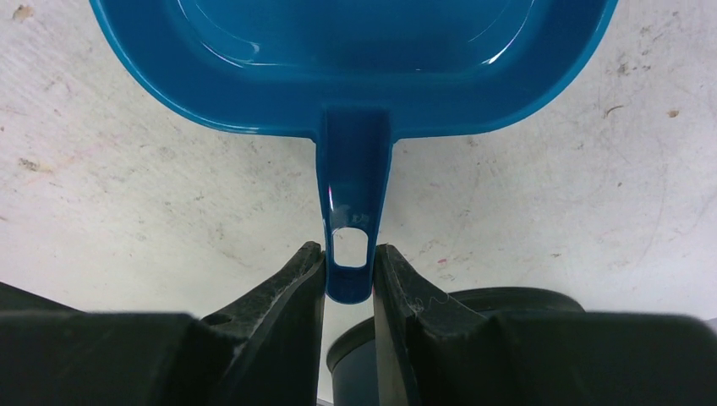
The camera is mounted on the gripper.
**Let me know the depth of point (x=292, y=69).**
Point (x=292, y=69) appears at a camera distance of 112 millimetres.

**What's the length of the vector from point (x=554, y=18) to the handle at (x=352, y=204)?**
Point (x=554, y=18) and the handle at (x=352, y=204) are 77 millimetres apart.

**what is distance of the handle at (x=352, y=204) to the camera**
The depth at the handle at (x=352, y=204) is 121 millimetres.

